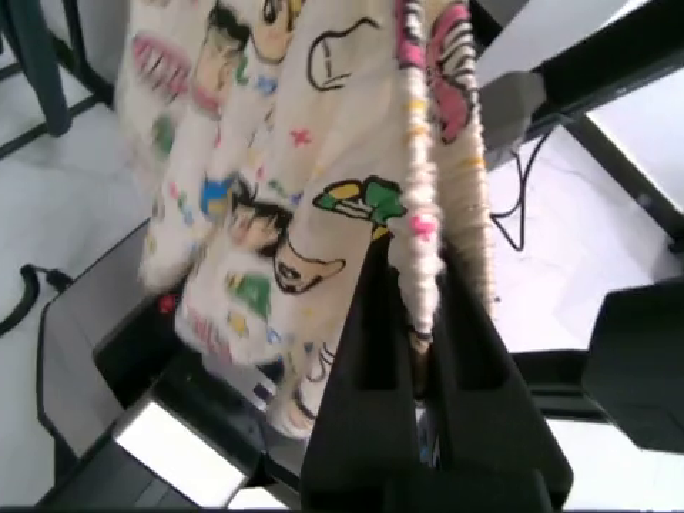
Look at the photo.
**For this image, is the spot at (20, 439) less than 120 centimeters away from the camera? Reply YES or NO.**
YES

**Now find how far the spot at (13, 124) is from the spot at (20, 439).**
roughly 63.0 centimeters

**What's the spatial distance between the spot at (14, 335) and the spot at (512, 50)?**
roughly 118.0 centimeters

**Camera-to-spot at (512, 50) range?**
roughly 104.0 centimeters

